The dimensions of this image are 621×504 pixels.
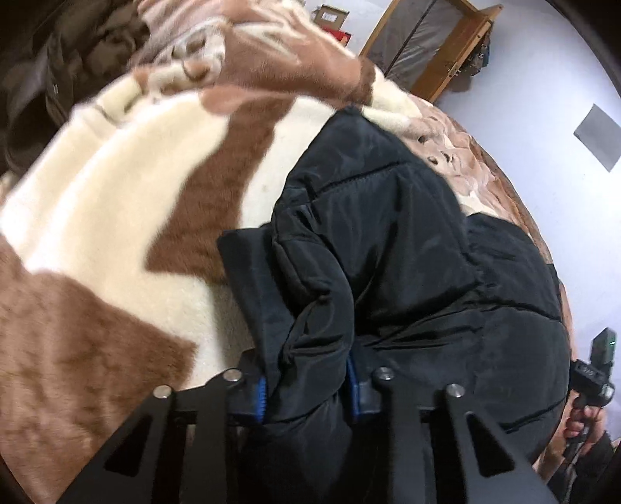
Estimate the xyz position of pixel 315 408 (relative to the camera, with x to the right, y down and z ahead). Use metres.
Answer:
(0.003, 0.055, 0.081)

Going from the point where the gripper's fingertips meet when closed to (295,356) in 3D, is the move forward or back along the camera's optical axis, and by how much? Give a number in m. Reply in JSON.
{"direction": "back", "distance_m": 0.041}

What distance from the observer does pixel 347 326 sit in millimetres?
98

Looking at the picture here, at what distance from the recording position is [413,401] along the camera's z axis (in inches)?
2.38

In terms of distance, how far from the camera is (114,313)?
0.112 metres

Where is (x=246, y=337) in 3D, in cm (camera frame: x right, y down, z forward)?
(-3.9, 4.5, 14.4)

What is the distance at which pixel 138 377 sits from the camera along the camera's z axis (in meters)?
0.102

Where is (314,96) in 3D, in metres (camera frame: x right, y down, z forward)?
(0.013, -0.303, 0.347)

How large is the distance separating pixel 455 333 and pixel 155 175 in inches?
10.80

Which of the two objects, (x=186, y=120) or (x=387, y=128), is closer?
(x=186, y=120)

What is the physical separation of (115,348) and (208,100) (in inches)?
12.23

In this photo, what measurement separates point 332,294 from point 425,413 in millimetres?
62

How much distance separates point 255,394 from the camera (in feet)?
0.240

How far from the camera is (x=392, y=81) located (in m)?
2.103

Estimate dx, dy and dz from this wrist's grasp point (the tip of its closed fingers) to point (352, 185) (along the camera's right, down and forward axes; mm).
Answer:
(27, -81, 1)

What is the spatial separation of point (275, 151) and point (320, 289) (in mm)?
201

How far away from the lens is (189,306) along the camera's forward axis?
0.137 metres

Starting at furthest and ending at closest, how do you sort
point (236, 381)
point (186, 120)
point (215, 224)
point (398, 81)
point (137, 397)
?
point (398, 81) > point (186, 120) > point (215, 224) > point (137, 397) > point (236, 381)

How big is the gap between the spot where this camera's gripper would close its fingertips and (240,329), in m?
0.045

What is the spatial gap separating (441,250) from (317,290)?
0.095 m

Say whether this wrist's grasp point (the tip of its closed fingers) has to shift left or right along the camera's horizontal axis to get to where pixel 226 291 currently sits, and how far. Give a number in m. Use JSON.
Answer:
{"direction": "left", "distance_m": 0.053}

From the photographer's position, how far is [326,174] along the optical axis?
130 millimetres

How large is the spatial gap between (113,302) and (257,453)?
125mm

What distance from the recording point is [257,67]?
293 millimetres

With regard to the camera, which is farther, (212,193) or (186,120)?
(186,120)

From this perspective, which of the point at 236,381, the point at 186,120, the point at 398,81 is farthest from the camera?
the point at 398,81

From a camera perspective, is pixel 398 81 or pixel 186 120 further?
pixel 398 81
